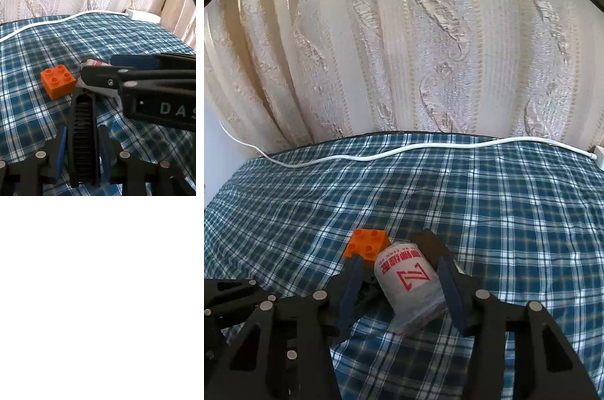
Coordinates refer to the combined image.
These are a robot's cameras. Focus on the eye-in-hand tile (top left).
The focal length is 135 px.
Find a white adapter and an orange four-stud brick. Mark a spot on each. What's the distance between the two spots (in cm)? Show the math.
White adapter: pixel (143, 15), depth ≈ 39.4 cm
Orange four-stud brick: pixel (58, 81), depth ≈ 14.3 cm
Difference across the image ≈ 37.0 cm
Depth difference = 39.4 − 14.3 = 25.1 cm
Straight-line distance = √(difference across the image² + depth difference²) = √(37.0² + 25.1²) = 44.7 cm
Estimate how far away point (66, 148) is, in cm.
10.6
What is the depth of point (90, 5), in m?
0.329
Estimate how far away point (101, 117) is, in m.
0.142
